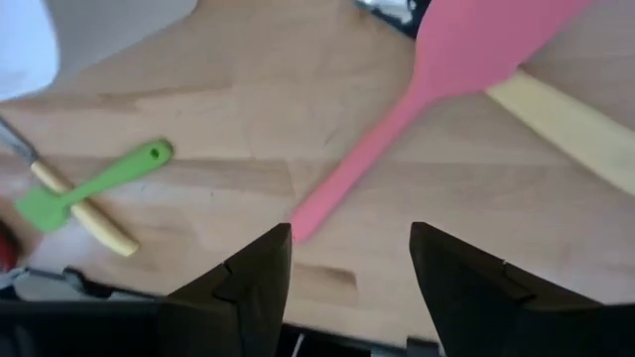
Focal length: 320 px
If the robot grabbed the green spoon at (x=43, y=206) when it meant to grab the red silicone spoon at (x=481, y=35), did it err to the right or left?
left

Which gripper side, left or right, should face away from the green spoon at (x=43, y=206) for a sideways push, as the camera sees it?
right

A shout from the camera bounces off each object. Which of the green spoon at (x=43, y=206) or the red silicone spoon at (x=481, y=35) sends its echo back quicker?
the red silicone spoon

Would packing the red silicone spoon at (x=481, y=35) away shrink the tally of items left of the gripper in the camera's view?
no

